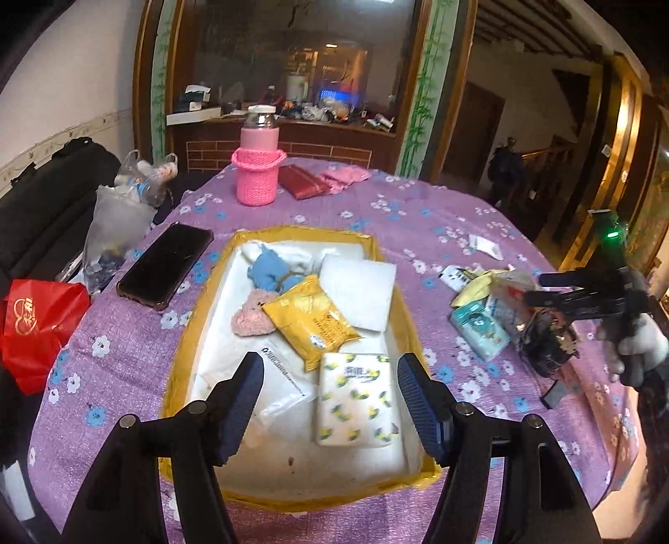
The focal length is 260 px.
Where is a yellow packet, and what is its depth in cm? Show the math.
Location: (309, 317)
Edges: (285, 339), (334, 304)
Size in the image = sqrt((334 - 285)^2 + (339 - 304)^2) = 60 px
Actual size: about 5.4 cm
Distance from the camera = focal length * actual size / size in the image = 260 * 5.4 / 60 = 23.4 cm
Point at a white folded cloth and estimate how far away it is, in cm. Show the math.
Location: (359, 293)
Edges: (320, 286), (391, 299)
Size in the image = sqrt((391 - 320)^2 + (299 - 286)^2) = 72 px
Actual size: about 7.1 cm
Distance from the camera = focal length * actual size / size in the image = 260 * 7.1 / 72 = 25.6 cm
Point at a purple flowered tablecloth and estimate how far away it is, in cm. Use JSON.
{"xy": [376, 218], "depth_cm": 47.4}
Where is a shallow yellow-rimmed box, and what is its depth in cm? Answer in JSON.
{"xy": [292, 234], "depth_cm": 32.2}
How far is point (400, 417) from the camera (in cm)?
19.2
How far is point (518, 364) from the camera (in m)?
0.257
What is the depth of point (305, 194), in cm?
48.9
